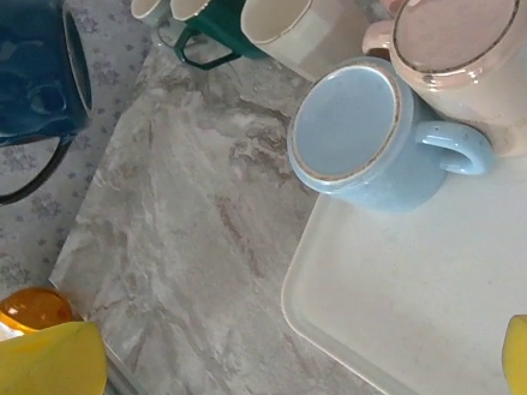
Spin the picture half a turn in its own plane. Which side of the light-blue mug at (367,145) is the handle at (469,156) on then, left or right?
Options: left | right
left
Is it untrue that the light-blue mug is not right of the handle?
Options: yes | no
no
